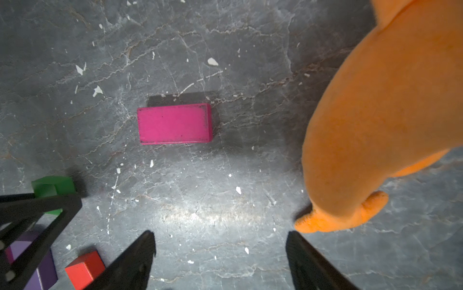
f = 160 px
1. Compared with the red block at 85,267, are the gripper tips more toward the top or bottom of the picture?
top
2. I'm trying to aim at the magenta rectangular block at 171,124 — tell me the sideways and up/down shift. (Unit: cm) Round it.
4 centimeters left / 4 centimeters up
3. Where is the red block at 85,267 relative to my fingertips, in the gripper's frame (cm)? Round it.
14 centimeters left / 9 centimeters down / 3 centimeters forward
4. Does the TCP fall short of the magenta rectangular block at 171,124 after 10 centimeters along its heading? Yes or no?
no
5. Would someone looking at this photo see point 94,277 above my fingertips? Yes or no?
no
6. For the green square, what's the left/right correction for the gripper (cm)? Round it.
15 centimeters left
